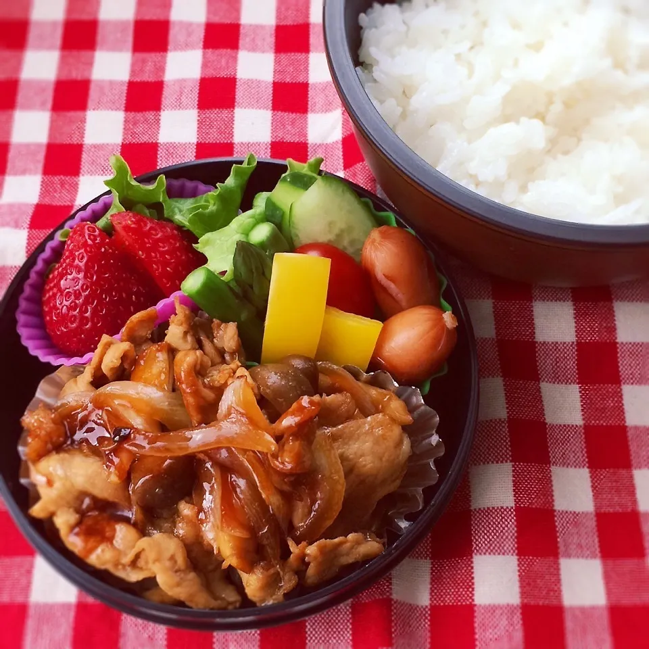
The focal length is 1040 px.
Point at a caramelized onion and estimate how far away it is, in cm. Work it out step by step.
Location: (201, 439)
Endpoints: (122, 443), (269, 435)
Size in the image = √((269 − 122)² + (443 − 435)²) = 147 px
Actual size ≈ 3.4 cm
Depth = focal length × actual size / size in the image = 1040 × 3.4 / 147 = 24.1 cm
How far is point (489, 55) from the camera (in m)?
0.30
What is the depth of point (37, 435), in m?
0.24
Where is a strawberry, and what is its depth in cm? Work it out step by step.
Location: (92, 291)
Endpoints: (65, 351), (113, 242)
Size in the image = √((113 − 65)² + (351 − 242)²) = 119 px
Actual size ≈ 3.2 cm
Depth = focal length × actual size / size in the image = 1040 × 3.2 / 119 = 28.0 cm
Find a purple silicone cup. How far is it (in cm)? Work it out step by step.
Location: (53, 255)
Endpoints: (21, 340), (197, 180)
Size in the image = √((197 − 21)² + (340 − 180)²) = 238 px
Actual size ≈ 6.5 cm
Depth = focal length × actual size / size in the image = 1040 × 6.5 / 238 = 28.4 cm
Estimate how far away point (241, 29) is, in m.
0.36
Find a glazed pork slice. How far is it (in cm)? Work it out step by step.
Location: (368, 466)
Endpoints: (345, 535), (382, 414)
Size in the image = √((382 − 345)² + (535 − 414)²) = 127 px
Actual size ≈ 3.0 cm
Depth = focal length × actual size / size in the image = 1040 × 3.0 / 127 = 24.6 cm
